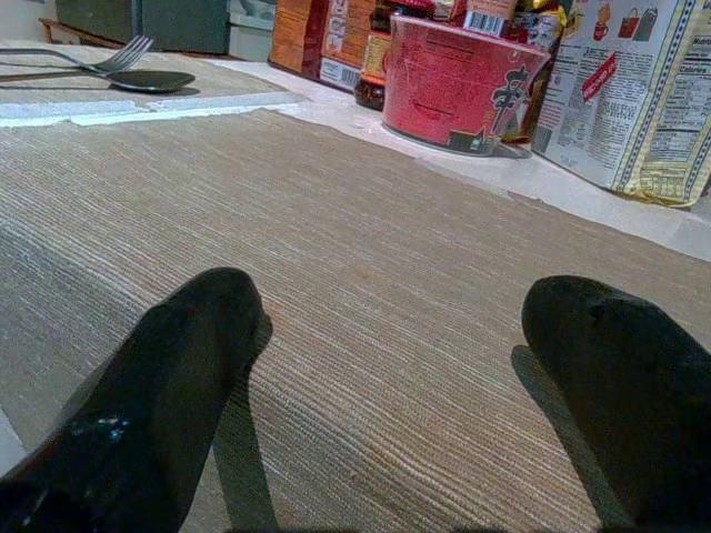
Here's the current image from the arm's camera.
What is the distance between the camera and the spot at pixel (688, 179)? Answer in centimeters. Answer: It's about 33.6 cm away.
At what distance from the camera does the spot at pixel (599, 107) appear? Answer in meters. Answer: Close to 0.348 m.
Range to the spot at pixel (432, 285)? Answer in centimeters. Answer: Looks like 14.3 cm.
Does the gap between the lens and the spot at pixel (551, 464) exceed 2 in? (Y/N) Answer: Y
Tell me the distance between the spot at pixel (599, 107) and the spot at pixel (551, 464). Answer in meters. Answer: Roughly 0.340 m.
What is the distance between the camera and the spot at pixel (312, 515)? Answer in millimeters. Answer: It's about 94 mm away.
